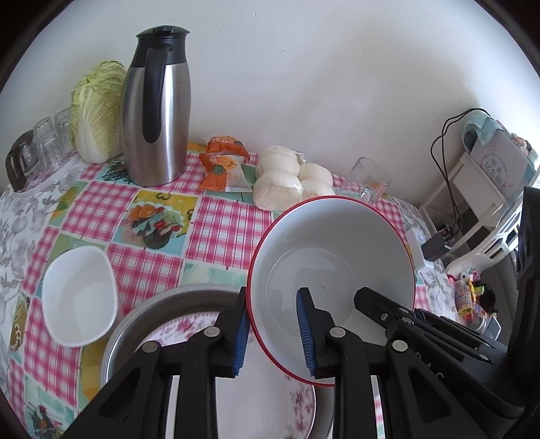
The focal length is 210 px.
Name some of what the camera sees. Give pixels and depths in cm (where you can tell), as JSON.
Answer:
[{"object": "small white bowl", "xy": [79, 297]}, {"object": "bench", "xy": [216, 220], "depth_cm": 31.5}, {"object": "red-rimmed bowl", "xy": [332, 257], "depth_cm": 16.3}, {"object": "metal pan", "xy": [162, 304], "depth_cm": 17.4}]

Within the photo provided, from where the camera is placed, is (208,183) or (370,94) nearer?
(208,183)

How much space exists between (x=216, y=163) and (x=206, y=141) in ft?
0.575

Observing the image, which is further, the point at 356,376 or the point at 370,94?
the point at 370,94

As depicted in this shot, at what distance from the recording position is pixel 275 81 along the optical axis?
0.351 meters

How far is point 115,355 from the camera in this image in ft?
0.415

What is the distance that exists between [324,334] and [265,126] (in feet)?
1.556

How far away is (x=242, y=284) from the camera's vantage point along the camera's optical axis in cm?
27.3

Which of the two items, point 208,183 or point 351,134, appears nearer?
point 208,183

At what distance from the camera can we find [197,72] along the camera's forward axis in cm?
31.5

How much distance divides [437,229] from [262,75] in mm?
875

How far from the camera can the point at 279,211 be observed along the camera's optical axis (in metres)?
0.361

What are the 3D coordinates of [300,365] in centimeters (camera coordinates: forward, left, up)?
(11.3, -1.7, -8.1)

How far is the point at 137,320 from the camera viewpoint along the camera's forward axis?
6.12 inches

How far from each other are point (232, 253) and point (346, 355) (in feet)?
0.808

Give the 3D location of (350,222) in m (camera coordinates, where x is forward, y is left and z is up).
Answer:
(0.144, -0.056, 0.011)

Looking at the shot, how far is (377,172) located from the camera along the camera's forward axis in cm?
37.7

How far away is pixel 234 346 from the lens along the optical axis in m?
0.073
